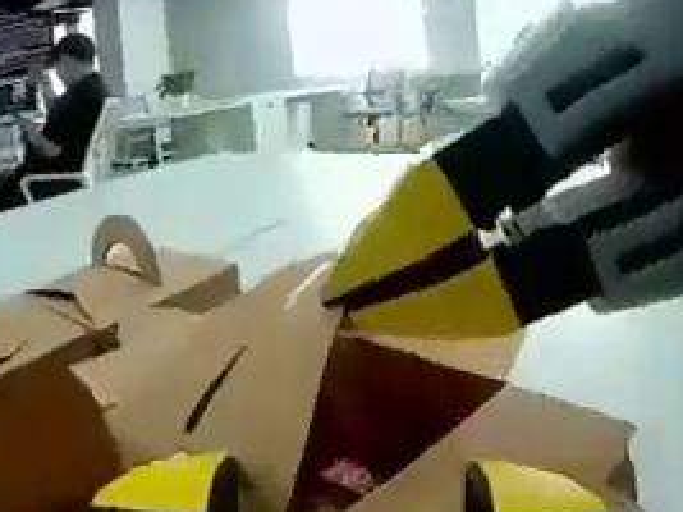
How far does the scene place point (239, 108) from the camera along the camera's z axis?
4.14 meters

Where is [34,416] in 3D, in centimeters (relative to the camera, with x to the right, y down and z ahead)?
(-13.4, 7.2, 20.3)

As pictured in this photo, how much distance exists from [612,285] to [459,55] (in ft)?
15.74

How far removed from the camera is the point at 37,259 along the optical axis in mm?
595

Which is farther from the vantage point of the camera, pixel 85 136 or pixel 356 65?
pixel 356 65

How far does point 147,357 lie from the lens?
0.647 ft

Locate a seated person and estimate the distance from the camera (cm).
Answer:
(72, 108), 208.0 cm

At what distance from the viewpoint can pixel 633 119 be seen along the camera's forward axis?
0.11m

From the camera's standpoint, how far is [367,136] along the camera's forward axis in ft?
15.55

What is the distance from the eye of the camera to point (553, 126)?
0.377ft

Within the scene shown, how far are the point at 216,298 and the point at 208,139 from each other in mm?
4266

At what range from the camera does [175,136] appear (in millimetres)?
4412

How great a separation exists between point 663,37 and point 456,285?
3.10 inches

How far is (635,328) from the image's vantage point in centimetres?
34.3

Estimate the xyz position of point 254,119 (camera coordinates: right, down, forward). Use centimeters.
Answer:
(-68.3, -106.7, 411.2)

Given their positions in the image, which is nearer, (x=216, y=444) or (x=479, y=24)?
(x=216, y=444)

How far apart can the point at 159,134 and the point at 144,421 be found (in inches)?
175.64
